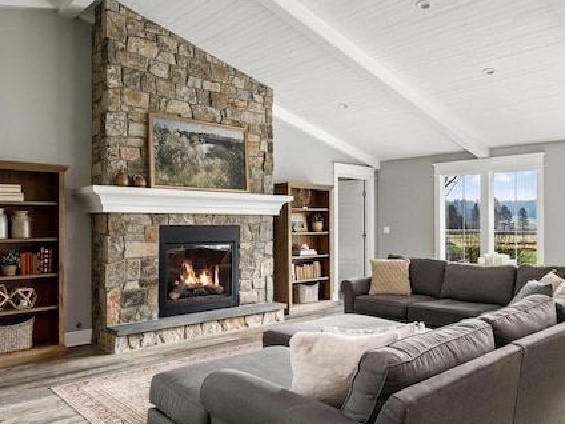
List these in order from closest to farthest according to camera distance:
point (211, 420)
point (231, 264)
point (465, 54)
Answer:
point (211, 420) < point (465, 54) < point (231, 264)

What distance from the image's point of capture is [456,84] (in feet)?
17.2

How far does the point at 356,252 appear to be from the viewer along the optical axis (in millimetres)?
8386

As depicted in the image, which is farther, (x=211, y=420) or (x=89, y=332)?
(x=89, y=332)

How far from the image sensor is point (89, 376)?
421 cm

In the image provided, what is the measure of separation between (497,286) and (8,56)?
524 centimetres

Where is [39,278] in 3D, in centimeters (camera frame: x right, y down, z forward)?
(-226, 62, 493)

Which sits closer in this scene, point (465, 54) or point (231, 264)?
point (465, 54)

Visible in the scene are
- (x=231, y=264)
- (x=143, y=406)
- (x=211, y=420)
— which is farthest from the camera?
(x=231, y=264)

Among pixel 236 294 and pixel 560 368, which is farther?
pixel 236 294

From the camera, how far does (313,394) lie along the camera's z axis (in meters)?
1.90

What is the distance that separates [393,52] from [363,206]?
3772mm

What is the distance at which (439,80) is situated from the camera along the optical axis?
523 centimetres

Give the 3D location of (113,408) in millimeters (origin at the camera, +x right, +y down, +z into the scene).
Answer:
(-1128, 1330, 3479)

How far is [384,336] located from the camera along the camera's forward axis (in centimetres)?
195

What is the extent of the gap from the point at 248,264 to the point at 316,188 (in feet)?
5.45

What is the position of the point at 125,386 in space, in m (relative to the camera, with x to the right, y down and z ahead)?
(-1.19, 1.33, 3.93)

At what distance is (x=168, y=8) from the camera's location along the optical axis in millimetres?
5159

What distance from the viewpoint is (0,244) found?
4.90m

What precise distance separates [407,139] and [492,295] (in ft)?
9.75

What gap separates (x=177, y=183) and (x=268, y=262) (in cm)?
158

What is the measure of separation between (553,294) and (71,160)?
4707 mm

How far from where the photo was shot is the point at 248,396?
1.94m
